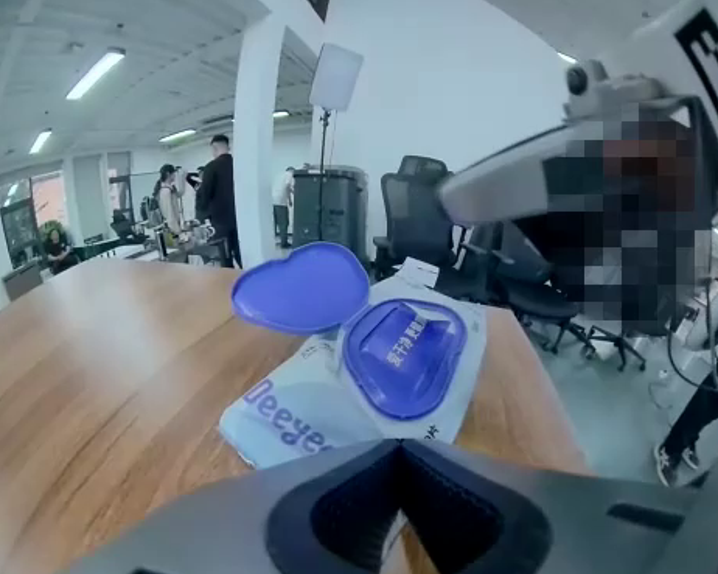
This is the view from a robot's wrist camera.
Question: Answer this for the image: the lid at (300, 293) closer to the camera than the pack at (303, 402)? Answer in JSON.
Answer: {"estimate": false}

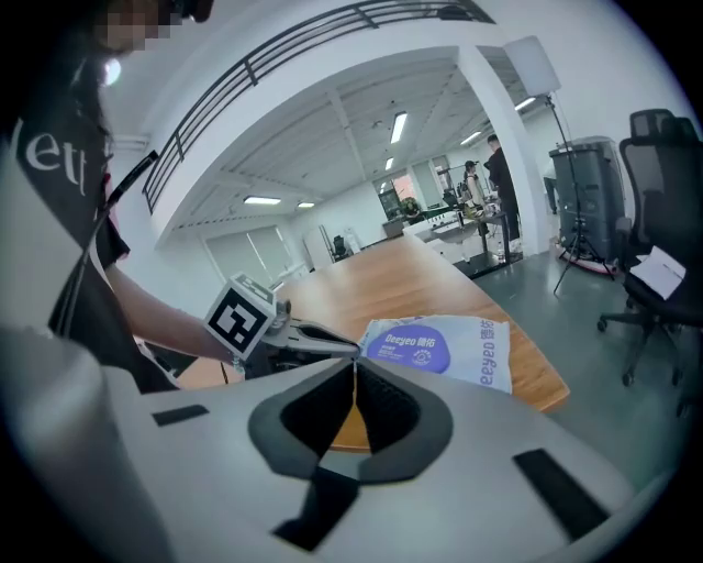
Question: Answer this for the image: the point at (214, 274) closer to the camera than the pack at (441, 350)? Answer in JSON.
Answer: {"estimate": false}

